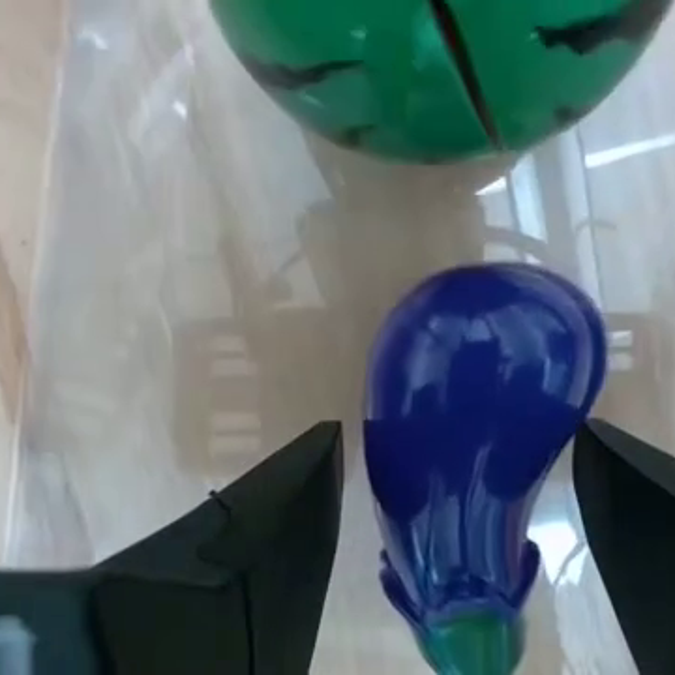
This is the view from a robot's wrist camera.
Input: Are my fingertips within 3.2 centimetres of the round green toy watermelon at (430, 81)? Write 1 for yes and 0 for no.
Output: 0
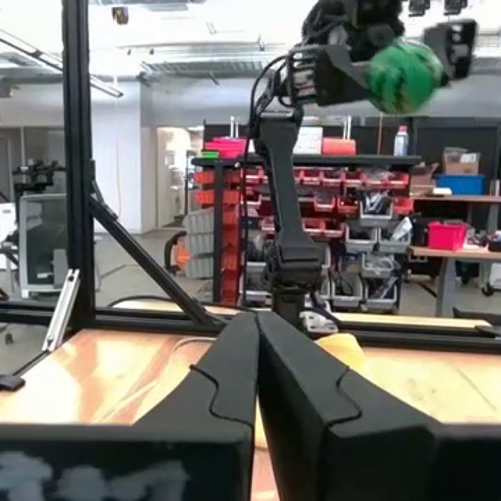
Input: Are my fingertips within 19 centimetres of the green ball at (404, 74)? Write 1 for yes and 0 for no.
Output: 0
